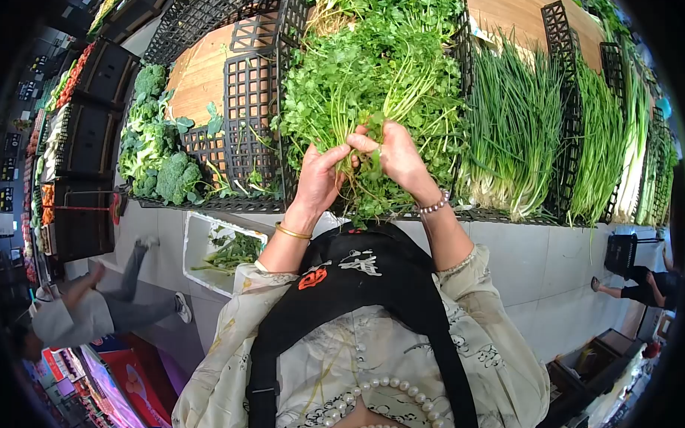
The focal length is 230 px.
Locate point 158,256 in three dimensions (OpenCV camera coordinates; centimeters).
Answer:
(-155.3, 35.5, 145.4)

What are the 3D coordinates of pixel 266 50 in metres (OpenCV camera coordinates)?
(-0.177, -0.385, 0.419)

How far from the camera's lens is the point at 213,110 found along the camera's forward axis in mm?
495

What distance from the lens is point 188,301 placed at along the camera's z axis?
140.3cm

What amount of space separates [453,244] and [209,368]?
1.124 ft

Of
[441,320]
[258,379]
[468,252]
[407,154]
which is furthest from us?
[468,252]

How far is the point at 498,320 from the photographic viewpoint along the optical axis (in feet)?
0.698

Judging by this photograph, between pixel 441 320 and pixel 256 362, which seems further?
pixel 441 320

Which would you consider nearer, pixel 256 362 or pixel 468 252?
pixel 256 362

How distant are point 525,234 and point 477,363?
1582 millimetres

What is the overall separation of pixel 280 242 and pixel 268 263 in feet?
0.138

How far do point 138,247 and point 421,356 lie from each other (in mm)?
1849

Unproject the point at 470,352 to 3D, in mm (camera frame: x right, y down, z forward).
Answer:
(122, 130, 163)

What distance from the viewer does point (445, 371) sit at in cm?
15.3

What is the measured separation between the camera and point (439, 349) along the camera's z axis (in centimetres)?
17.7

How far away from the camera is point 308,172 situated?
12.56 inches

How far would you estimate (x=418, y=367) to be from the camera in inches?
6.52

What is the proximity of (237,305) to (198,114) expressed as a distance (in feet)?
1.723

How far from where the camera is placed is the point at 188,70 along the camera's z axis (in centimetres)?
44.8

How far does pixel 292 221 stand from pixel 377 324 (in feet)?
0.646

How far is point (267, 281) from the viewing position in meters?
0.330

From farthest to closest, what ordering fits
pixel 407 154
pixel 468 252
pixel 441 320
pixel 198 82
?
pixel 198 82 → pixel 468 252 → pixel 407 154 → pixel 441 320

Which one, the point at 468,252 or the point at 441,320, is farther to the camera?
the point at 468,252
